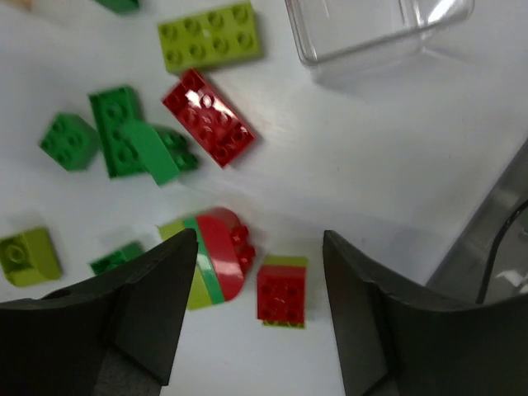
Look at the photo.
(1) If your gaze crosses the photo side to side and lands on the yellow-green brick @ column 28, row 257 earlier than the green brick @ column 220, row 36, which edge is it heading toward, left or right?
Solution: Right
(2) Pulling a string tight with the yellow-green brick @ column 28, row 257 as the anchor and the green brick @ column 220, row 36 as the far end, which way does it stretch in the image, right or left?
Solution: Right
